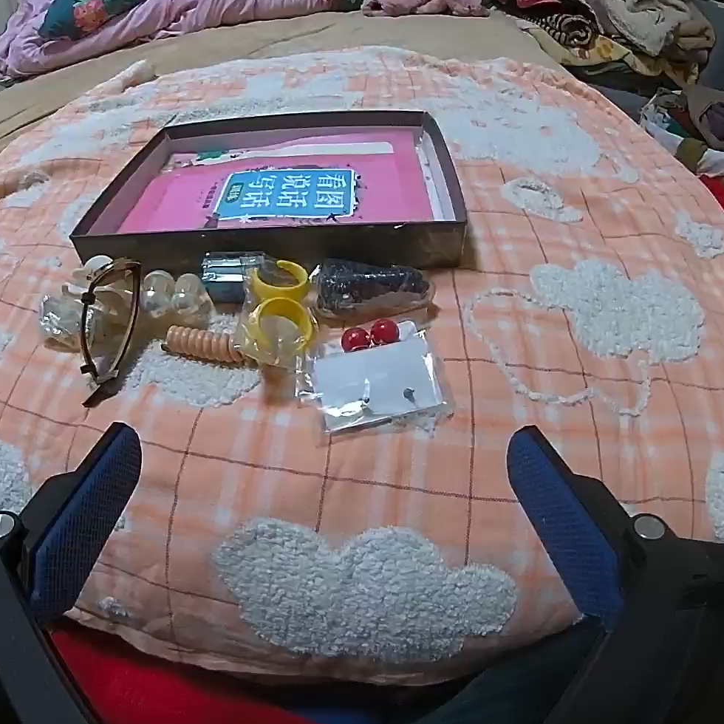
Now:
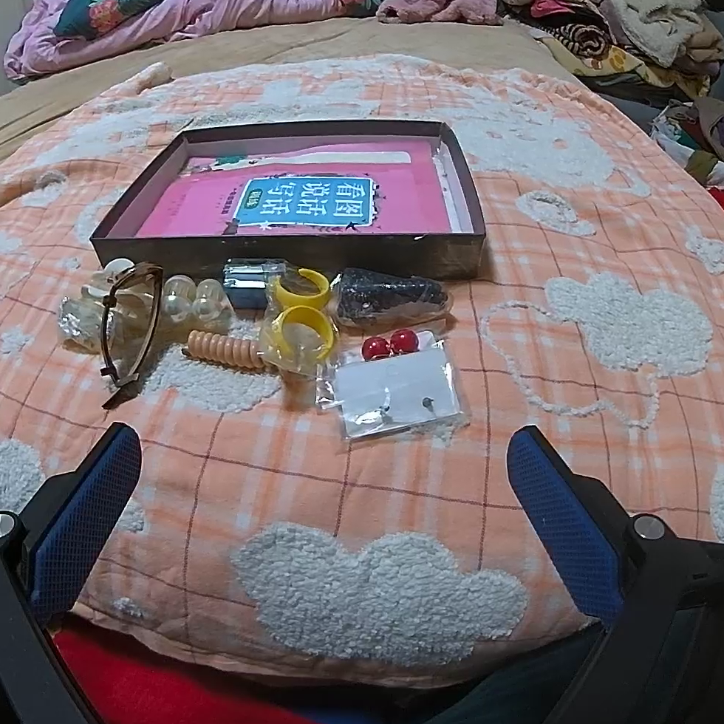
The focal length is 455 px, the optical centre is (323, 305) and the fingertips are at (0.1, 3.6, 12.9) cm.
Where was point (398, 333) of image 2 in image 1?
[378, 323]
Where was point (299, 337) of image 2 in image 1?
[277, 330]
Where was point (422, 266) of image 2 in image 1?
[404, 255]
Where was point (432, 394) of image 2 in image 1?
[414, 384]
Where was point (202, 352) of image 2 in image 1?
[180, 346]
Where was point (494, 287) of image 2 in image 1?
[478, 275]
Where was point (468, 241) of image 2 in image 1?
[449, 229]
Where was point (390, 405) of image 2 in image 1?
[370, 396]
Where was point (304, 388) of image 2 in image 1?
[284, 381]
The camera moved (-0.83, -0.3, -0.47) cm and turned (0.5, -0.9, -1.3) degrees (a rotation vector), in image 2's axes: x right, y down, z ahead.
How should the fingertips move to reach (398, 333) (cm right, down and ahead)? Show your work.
Same point in image 1: (378, 323)
Lens distortion: small
With the camera's turn undone = (378, 323) rotated by (-0.5, 0.9, 1.3) degrees = (385, 328)
Parallax in x = 385 - 398 = -13 px
Pixels from centre = 385 - 323 = 62 px
Depth = (focal length * move right - pixels from centre * move ahead) / parallax = (455 * (-0.83) - 62 * (-0.47)) / (-13) = (-377.65 - (-29.14)) / (-13) = -348.51 / (-13) = 26.8 cm
Right of the camera = (x - centre x) * depth / focal length = (398 - 323) * 26.8 / 455 = 4.4 cm
Down from the camera = (y - centre y) * depth / focal length = (333 - 305) * 26.8 / 455 = 1.6 cm
From the fingertips = (right, down, depth) - fingertips = (4.4, 1.6, 26.8) - (0.1, 3.6, 12.9) = (4.3, -2.0, 13.9) cm
If I closed now, would that point be between the fingertips? no
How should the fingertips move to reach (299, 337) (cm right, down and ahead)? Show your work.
Same point in image 1: (277, 330)
Lens distortion: small
With the camera's turn undone = (277, 330) rotated by (-0.5, 0.9, 1.3) degrees = (284, 333)
Parallax in x = 284 - 299 = -15 px
Pixels from centre = 284 - 323 = -39 px
Depth = (focal length * move right - pixels from centre * move ahead) / parallax = (455 * (-0.83) - (-39) * (-0.47)) / (-15) = (-377.65 - 18.33) / (-15) = -395.98 / (-15) = 26.4 cm
Right of the camera = (x - centre x) * depth / focal length = (299 - 323) * 26.4 / 455 = -1.4 cm
Down from the camera = (y - centre y) * depth / focal length = (337 - 305) * 26.4 / 455 = 1.9 cm
From the fingertips = (right, down, depth) - fingertips = (-1.4, 1.9, 26.4) - (0.1, 3.6, 12.9) = (-1.5, -1.7, 13.5) cm
If I closed now, would that point be between the fingertips? no
